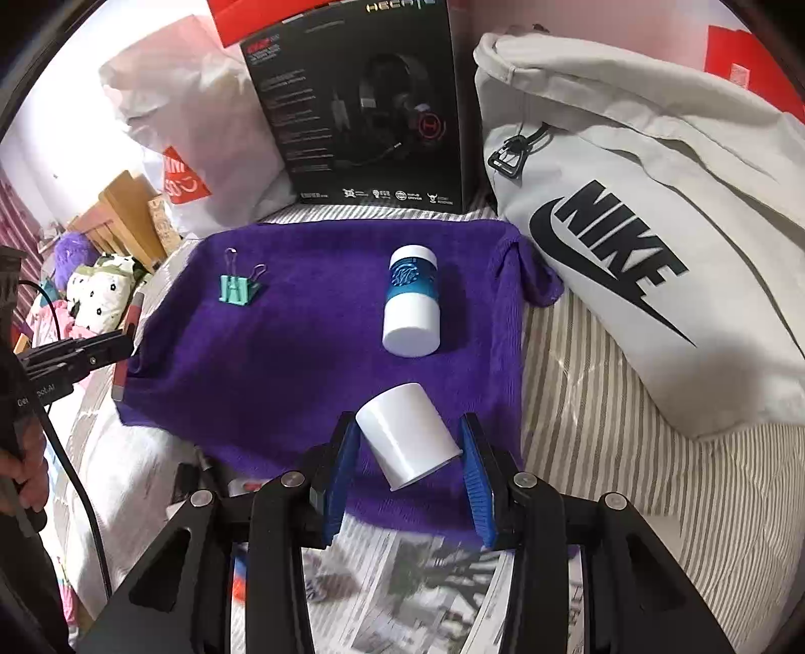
Question: Check whether the white cylinder at x=409, y=439 measures more than 6.3 cm from side to side. Answer yes or no.
Answer: No.

